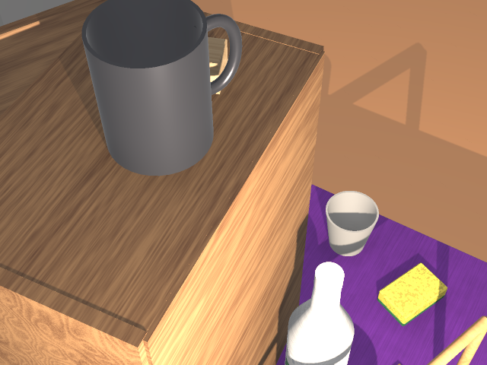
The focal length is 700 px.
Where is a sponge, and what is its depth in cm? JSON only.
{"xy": [412, 293], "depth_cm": 101.7}
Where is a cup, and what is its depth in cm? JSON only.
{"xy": [352, 218], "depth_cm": 110.7}
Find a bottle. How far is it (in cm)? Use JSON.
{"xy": [321, 323], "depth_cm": 76.0}
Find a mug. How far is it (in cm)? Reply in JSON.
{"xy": [159, 96], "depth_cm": 48.3}
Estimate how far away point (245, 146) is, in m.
0.565
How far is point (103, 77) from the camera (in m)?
0.479
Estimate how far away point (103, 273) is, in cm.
48.8
